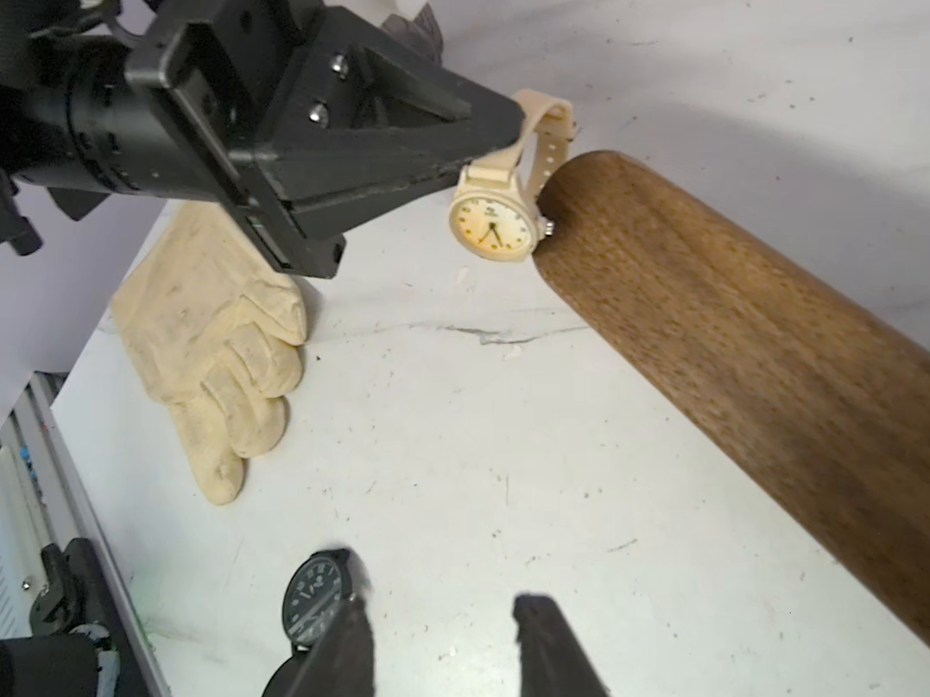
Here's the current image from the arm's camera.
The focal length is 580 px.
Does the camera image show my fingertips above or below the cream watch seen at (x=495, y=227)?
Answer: Below.
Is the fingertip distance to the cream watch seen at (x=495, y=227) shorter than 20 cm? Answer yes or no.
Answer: Yes.
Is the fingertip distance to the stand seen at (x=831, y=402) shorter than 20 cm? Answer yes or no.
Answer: Yes.
